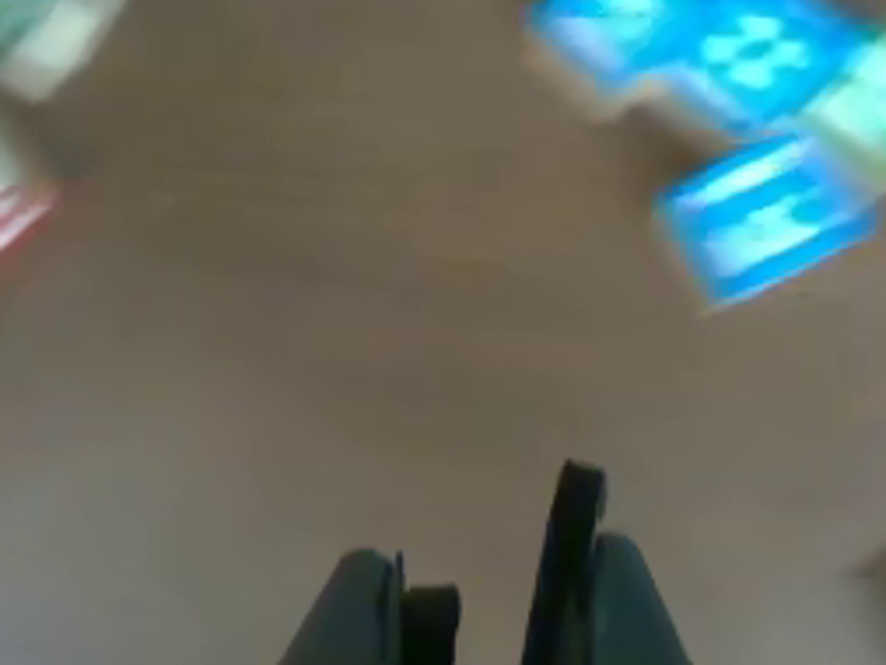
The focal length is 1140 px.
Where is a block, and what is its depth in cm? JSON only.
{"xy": [765, 215], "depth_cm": 26.7}
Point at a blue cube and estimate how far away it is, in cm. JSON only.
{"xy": [618, 12], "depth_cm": 27.5}
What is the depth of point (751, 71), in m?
0.269
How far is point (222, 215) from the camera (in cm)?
31.8
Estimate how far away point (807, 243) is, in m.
0.265
